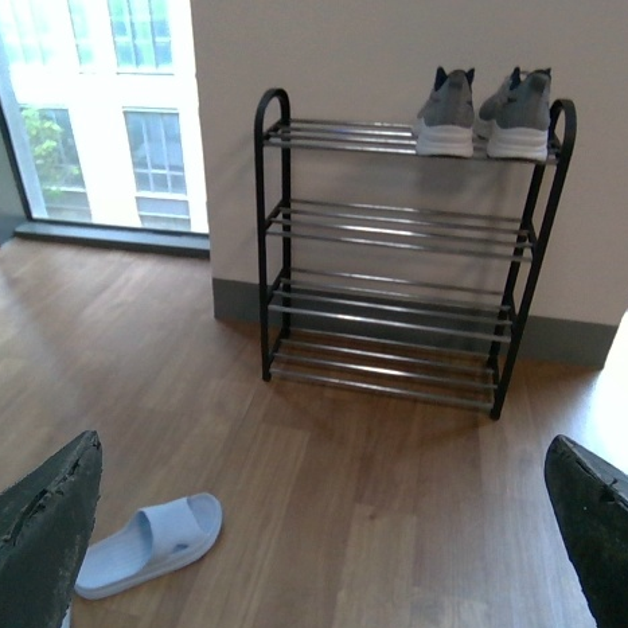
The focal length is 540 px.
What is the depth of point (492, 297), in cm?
123.1
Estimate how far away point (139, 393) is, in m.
1.098
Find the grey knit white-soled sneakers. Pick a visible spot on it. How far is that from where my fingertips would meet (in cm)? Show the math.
Where the fingertips would meet: at (321, 449), depth ≈ 10.0 cm
Grey knit white-soled sneakers: at (445, 109), depth ≈ 79.1 cm
Forward = object depth - fingertip depth = 79.1 - 10.0 = 69.1 cm
Right of the fingertips ≈ 23.9 cm
Down from the fingertips ≈ -34.9 cm
Straight-line distance = √(forward² + right² + down²) = √(69.1² + 23.9² + (-34.9)²) = 81.0 cm
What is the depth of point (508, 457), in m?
0.948
